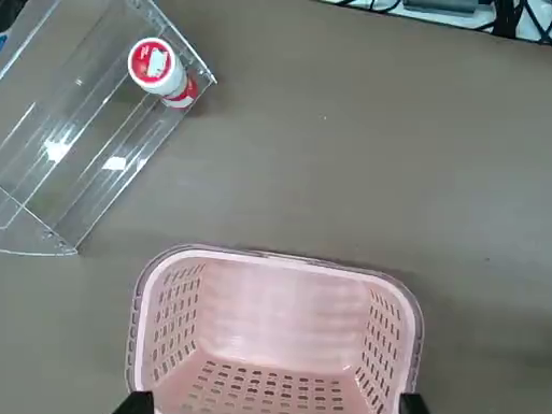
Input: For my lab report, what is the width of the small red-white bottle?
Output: 5.1 centimeters
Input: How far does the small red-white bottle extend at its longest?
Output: 9.1 centimeters
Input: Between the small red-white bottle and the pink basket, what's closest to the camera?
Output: The small red-white bottle
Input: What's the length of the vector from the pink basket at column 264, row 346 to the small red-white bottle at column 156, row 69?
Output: 38.0 centimeters
